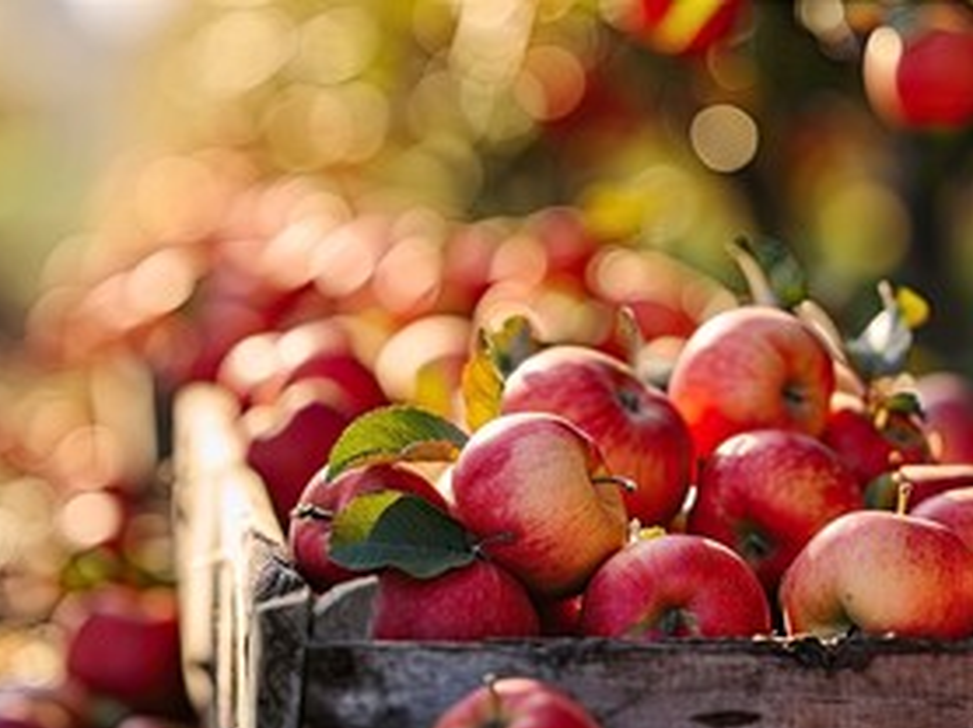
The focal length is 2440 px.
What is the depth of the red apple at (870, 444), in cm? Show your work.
Edges: (823, 437), (928, 437)
Real size ≈ 11.3 cm
Apparent size = 928 − 823 = 105 px
Distance = focal length × real size ÷ apparent size = 2440 × 11.3 ÷ 105 = 262.6 cm
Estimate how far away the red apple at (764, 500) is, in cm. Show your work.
Edges: (704, 537), (817, 439)
Real size ≈ 14.1 cm
Apparent size = √((817 − 704)² + (537 − 439)²) = 150 px
Distance = focal length × real size ÷ apparent size = 2440 × 14.1 ÷ 150 = 229.4 cm
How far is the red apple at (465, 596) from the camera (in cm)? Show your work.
Edges: (371, 616), (535, 607)
Real size ≈ 13.8 cm
Apparent size = √((535 − 371)² + (616 − 607)²) = 164 px
Distance = focal length × real size ÷ apparent size = 2440 × 13.8 ÷ 164 = 205.3 cm
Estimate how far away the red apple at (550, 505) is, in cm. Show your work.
Edges: (475, 432), (605, 561)
Real size ≈ 15.9 cm
Apparent size = √((605 − 475)² + (561 − 432)²) = 183 px
Distance = focal length × real size ÷ apparent size = 2440 × 15.9 ÷ 183 = 212.0 cm
